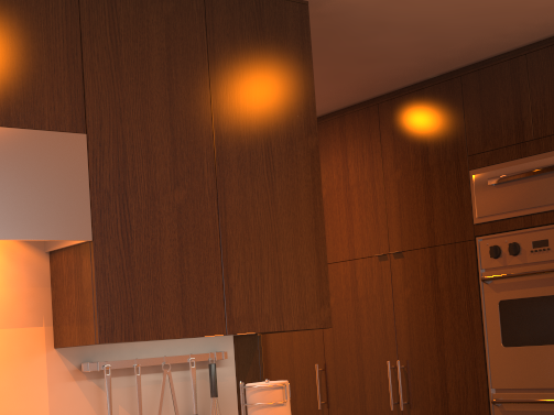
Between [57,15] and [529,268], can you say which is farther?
[529,268]

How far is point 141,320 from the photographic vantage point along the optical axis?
2982mm

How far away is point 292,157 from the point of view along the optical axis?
342cm

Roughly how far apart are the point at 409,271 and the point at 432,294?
20 centimetres

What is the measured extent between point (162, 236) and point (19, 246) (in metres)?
0.45

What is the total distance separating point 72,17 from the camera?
3.01 m

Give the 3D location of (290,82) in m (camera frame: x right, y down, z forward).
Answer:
(0.05, -0.44, 3.47)

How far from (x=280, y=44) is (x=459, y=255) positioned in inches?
65.3

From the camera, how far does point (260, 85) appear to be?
339 cm

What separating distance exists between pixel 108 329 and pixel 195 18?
1.06m

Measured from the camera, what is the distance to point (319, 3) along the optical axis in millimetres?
3724

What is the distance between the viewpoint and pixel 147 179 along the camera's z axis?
3.07 m

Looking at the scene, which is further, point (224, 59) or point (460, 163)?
point (460, 163)

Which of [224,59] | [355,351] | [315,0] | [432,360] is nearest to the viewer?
[224,59]

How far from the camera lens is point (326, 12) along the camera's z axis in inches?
151

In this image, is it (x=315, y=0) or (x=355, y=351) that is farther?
(x=355, y=351)

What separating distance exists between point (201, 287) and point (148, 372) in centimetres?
40

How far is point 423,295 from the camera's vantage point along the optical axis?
4.82m

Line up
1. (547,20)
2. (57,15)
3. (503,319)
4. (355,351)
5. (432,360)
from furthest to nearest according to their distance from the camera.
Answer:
(355,351) → (432,360) → (503,319) → (547,20) → (57,15)

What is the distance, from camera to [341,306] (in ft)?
17.5

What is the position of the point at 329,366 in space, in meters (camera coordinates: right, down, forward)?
(0.29, 0.88, 5.40)

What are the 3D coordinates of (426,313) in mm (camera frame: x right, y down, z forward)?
(745, 526, 4801)

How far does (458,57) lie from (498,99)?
27cm
